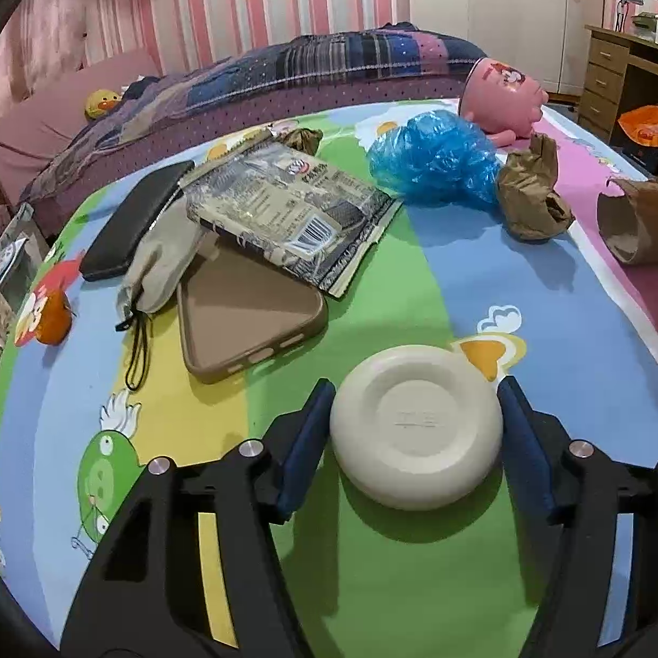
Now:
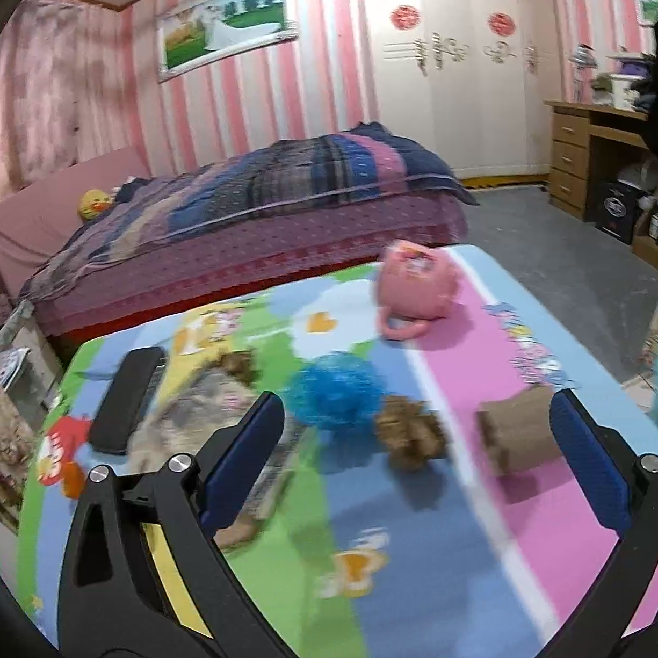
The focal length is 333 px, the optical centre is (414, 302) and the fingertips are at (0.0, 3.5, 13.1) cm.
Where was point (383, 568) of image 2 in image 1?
[522, 357]
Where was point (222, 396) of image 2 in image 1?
[286, 161]
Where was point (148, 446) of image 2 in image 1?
[162, 234]
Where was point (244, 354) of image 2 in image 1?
[311, 131]
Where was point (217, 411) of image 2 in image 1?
[281, 173]
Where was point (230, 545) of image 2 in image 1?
[293, 336]
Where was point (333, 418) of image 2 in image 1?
[439, 172]
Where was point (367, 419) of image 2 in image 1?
[478, 183]
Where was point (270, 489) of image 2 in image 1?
[351, 261]
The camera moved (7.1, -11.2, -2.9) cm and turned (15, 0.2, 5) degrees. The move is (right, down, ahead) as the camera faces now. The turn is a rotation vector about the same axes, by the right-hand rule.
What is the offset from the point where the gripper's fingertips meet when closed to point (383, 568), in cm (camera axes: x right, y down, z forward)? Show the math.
Match in image 1: (522, 357)
Lens distortion: too large to triangulate
Depth by eye: about 15.9 cm
Right of the camera: about -1.9 cm
Down from the camera: about 16.7 cm
Offset = (right, down, depth) - fingertips = (-1.9, 16.7, 15.9) - (0.0, 3.5, 13.1) = (-1.9, 13.2, 2.8) cm
Between the fingers? no
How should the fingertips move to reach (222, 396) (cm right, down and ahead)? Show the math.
Match in image 1: (286, 161)
Lens distortion: too large to triangulate
Depth by eye: about 24.0 cm
Right of the camera: about -16.3 cm
Down from the camera: about 7.9 cm
Offset = (right, down, depth) - fingertips = (-16.3, 7.9, 24.0) - (0.0, 3.5, 13.1) = (-16.3, 4.4, 10.9) cm
Between the fingers? no
